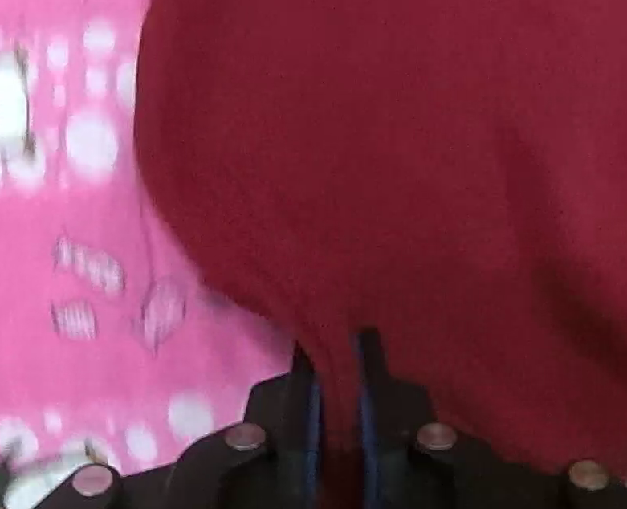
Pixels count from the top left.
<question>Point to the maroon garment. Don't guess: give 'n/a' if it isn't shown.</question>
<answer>[416, 116]</answer>
